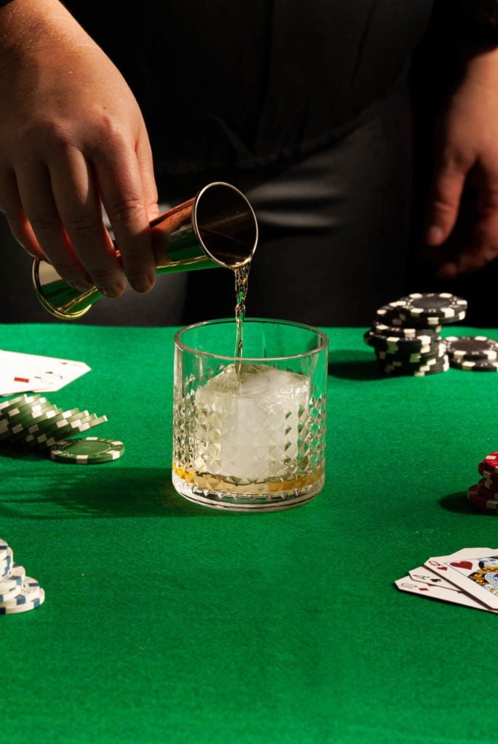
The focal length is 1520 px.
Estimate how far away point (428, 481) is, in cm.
78.9
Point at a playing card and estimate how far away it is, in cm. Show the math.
Position in the image: (430, 578)
Opposite edges: (408, 570), (460, 590)
Size in the image = sqrt((460 - 408)^2 + (590 - 570)^2) = 56 px
True size ≈ 2.5 cm
Distance = focal length * true size / size in the image = 1520 * 2.5 / 56 = 67.9 cm
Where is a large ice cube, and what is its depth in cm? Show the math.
Position in the image: (249, 423)
Opposite edges: (217, 473), (285, 370)
Size in the image = sqrt((285 - 217)^2 + (473 - 370)^2) = 123 px
True size ≈ 6.1 cm
Distance = focal length * true size / size in the image = 1520 * 6.1 / 123 = 75.4 cm
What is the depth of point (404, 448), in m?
0.83
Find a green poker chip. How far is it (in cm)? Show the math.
Position in the image: (86, 451)
Opposite edges: (50, 453), (123, 448)
Size in the image = sqrt((123 - 50)^2 + (453 - 448)^2) = 73 px
True size ≈ 3.9 cm
Distance = focal length * true size / size in the image = 1520 * 3.9 / 73 = 81.2 cm
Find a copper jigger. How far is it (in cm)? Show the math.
Position in the image: (176, 240)
Opposite edges: (39, 300), (251, 213)
Size in the image = sqrt((251 - 39)^2 + (300 - 213)^2) = 229 px
True size ≈ 11.7 cm
Distance = focal length * true size / size in the image = 1520 * 11.7 / 229 = 77.7 cm
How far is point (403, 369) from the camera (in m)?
0.97
